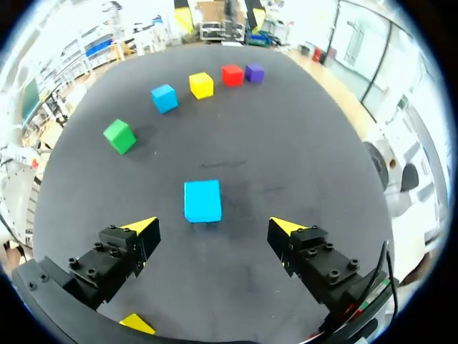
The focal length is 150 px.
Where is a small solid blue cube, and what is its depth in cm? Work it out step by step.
Location: (202, 196)
Edges: (184, 201), (220, 201)
Size in pixels = 220 − 184 = 36 px
True size ≈ 3.0 cm
Distance = focal length × true size ÷ size in pixels = 150 × 3.0 ÷ 36 = 12.5 cm
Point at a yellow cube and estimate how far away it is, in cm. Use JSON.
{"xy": [201, 82], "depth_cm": 21.1}
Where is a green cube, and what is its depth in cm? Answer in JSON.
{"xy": [118, 134], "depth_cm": 15.3}
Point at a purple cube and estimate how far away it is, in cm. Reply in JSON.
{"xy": [253, 71], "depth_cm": 24.5}
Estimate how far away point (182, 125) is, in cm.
20.0
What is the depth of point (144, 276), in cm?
10.5
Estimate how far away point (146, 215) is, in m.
0.138
